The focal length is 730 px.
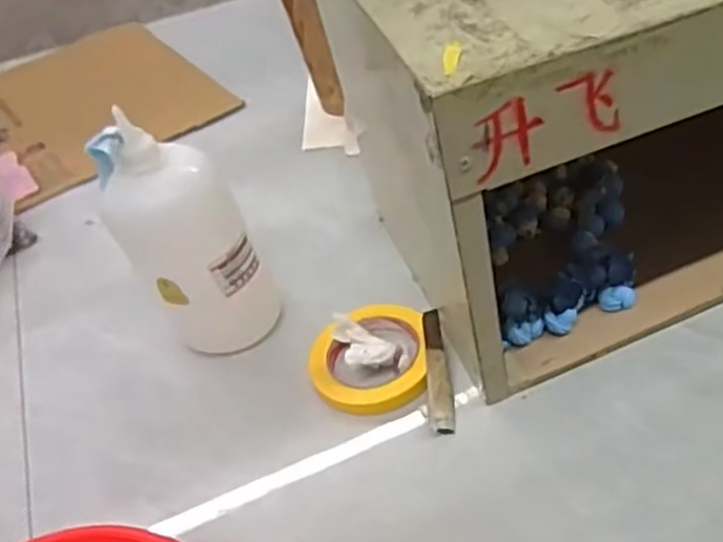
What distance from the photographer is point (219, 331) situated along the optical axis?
0.702m

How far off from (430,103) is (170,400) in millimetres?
394

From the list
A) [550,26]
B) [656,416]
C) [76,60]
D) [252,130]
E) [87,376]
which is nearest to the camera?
[550,26]

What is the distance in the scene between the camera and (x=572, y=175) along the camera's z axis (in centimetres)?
71.1

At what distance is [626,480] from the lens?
49.8 centimetres

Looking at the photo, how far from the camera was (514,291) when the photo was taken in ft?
2.032

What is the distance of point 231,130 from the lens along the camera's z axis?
37.13 inches

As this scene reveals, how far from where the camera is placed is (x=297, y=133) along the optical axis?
36.31 inches

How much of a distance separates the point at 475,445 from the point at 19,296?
490 mm

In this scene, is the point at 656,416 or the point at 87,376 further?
the point at 87,376

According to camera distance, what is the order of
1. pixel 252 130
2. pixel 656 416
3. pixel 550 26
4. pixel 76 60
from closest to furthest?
pixel 550 26, pixel 656 416, pixel 252 130, pixel 76 60

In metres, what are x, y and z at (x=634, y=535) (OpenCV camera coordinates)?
(0.189, 0.185, 0.466)

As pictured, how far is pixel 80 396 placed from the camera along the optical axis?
70.0cm

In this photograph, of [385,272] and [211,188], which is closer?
[211,188]

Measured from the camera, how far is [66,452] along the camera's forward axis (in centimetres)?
65.8

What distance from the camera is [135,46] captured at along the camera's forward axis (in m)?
1.121

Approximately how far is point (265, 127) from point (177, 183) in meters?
0.344

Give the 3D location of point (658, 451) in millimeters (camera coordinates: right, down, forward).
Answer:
(222, 135, 505)

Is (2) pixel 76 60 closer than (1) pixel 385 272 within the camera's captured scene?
No

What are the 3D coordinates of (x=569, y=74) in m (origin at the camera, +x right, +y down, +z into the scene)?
(0.119, -0.110, 0.410)

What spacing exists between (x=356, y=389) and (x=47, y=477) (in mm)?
253

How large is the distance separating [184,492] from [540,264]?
358 millimetres

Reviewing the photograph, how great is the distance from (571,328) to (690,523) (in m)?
0.192
